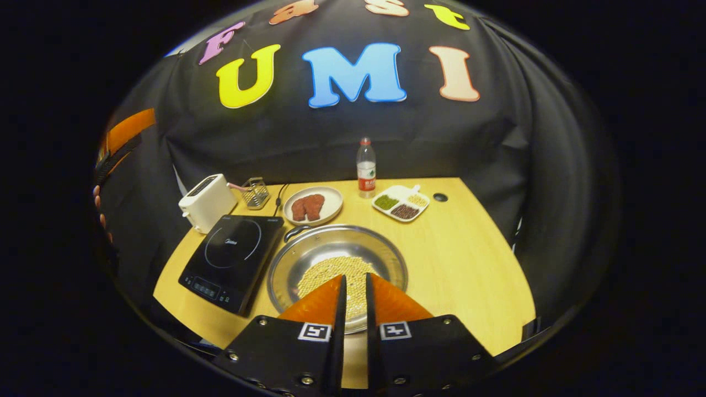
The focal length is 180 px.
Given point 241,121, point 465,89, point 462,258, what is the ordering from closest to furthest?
point 462,258, point 465,89, point 241,121

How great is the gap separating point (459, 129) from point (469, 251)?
50.8 centimetres

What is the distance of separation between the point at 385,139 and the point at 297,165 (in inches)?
14.94

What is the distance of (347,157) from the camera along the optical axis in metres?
0.675

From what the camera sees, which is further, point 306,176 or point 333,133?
point 306,176

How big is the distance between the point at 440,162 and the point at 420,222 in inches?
13.34

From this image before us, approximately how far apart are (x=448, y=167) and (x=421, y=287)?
1.857ft

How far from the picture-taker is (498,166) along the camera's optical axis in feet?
1.804

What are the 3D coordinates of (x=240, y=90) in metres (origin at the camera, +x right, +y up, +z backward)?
(-0.448, 0.505, -0.443)

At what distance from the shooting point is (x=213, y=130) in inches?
21.10

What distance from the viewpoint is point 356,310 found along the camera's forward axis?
0.285 m

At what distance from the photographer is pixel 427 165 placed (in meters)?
0.663

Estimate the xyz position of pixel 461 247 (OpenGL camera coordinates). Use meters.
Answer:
(0.284, -0.132, -0.387)

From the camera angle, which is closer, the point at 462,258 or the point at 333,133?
the point at 462,258

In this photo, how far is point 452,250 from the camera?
1.270ft

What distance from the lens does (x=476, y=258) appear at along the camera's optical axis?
0.345 meters

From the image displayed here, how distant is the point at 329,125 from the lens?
591 mm

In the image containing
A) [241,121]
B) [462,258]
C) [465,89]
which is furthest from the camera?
[241,121]

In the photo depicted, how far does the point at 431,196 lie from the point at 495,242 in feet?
0.991

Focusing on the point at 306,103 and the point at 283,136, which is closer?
the point at 306,103

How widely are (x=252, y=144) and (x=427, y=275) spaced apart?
80.1 cm

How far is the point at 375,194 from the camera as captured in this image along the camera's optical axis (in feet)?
2.091

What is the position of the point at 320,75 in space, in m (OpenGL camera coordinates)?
(-0.119, 0.516, -0.463)
